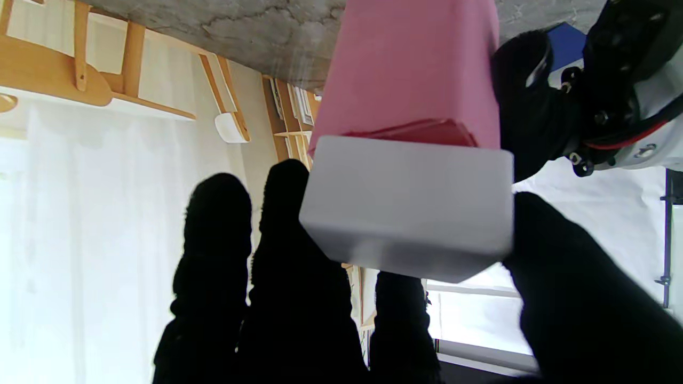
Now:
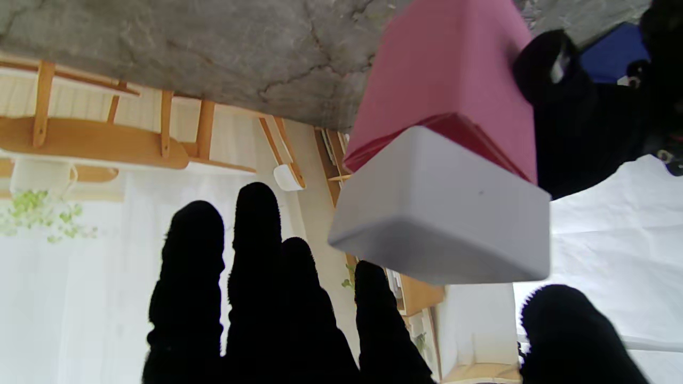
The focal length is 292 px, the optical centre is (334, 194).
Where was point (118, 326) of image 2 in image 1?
[30, 283]
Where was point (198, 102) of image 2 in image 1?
[124, 24]
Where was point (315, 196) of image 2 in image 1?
[259, 150]
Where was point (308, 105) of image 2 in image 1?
[258, 49]
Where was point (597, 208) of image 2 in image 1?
hidden
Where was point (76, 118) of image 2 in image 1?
out of view
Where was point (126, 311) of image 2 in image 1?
[39, 266]
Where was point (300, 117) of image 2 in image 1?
[247, 60]
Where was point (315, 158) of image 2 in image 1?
[261, 109]
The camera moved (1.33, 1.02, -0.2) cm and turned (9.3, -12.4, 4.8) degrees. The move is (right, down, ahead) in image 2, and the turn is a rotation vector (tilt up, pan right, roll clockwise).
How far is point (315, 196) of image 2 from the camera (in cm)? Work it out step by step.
Same point in image 1: (259, 150)
Lens distortion: small
Without the rotation = (259, 150) rotated by (-9.3, 12.4, -4.8) degrees = (323, 202)
Disparity in x = 323 − 315 = 8 px, too small to triangulate
Estimated depth ≈ 47.5 cm
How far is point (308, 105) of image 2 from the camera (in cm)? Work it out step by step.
Same point in image 1: (258, 49)
Lens distortion: small
Without the rotation = (258, 49) rotated by (-9.3, 12.4, -4.8) degrees = (317, 112)
Disparity in x = 317 − 308 = 9 px, too small to triangulate
Estimated depth ≈ 47.6 cm
